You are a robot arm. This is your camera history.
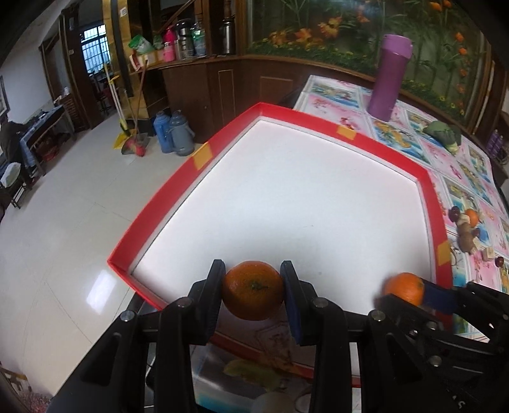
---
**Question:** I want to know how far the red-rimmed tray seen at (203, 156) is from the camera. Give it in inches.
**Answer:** 6.9

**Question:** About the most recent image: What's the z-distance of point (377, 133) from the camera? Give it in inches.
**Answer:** 11.5

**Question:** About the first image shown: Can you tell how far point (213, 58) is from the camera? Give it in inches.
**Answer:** 40.0

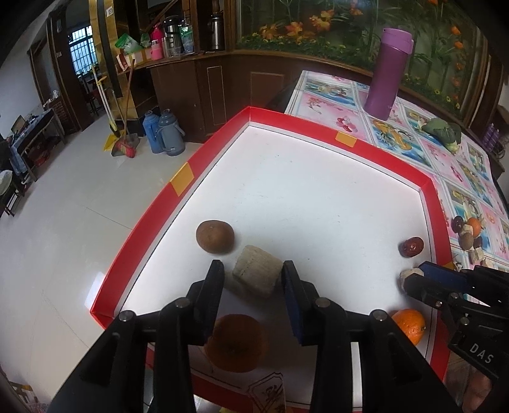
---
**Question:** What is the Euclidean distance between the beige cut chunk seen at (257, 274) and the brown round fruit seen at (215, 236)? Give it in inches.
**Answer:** 1.4

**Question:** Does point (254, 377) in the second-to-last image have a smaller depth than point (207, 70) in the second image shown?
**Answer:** Yep

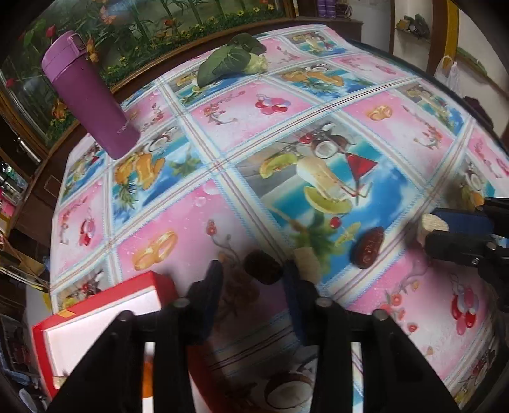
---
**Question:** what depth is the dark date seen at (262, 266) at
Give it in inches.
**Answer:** 5.0

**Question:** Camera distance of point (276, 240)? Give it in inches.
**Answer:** 5.4

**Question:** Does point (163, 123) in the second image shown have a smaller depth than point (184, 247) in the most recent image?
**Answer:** Nope

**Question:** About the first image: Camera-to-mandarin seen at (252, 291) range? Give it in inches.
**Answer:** 3.7

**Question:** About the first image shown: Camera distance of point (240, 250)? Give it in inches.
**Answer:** 5.5

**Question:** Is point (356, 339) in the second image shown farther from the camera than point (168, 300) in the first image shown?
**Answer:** Nope

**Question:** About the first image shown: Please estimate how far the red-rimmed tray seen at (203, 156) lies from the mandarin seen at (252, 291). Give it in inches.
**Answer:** 5.2

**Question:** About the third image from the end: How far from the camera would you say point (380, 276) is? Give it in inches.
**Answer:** 5.1

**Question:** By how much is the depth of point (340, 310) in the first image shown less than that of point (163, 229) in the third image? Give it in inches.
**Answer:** 3.7

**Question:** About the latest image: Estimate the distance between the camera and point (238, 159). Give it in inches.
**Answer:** 7.1

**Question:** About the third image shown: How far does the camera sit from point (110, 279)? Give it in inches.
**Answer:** 5.9

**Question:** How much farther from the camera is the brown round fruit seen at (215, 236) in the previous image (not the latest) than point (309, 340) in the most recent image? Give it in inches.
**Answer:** 2.3

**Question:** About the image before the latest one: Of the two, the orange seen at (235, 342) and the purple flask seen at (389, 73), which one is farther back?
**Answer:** purple flask

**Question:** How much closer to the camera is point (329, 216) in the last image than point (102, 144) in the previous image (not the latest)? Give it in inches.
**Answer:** 60.4

